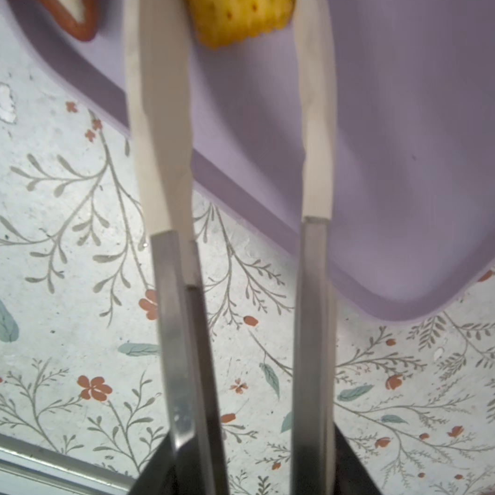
delta to the square cracker (gripper frame)	left: 0.006 meters, then up: 0.110 meters, then forward: 0.061 meters
